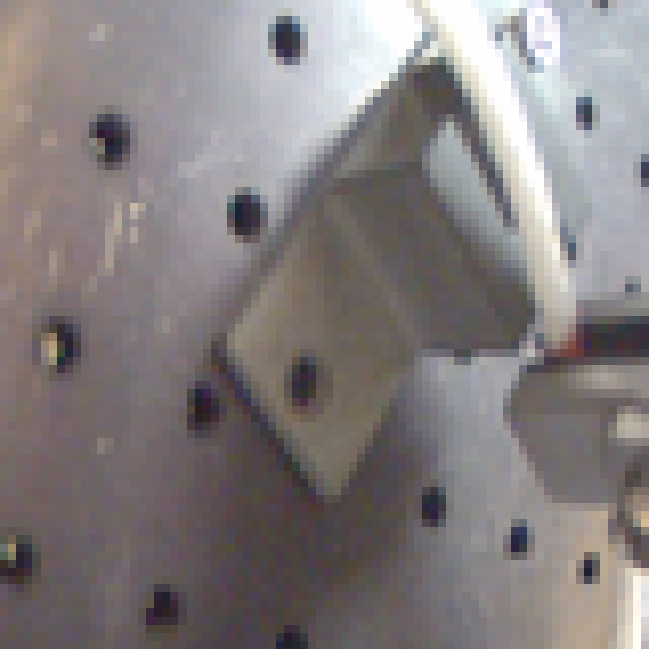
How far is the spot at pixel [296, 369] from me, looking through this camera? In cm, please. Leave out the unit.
15
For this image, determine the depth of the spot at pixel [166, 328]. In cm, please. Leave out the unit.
13
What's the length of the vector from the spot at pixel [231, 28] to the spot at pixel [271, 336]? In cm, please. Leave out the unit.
4
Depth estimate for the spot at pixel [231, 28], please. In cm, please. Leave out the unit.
14
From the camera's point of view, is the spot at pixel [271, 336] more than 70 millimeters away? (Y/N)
Y.
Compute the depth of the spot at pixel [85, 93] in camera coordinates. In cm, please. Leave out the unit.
13
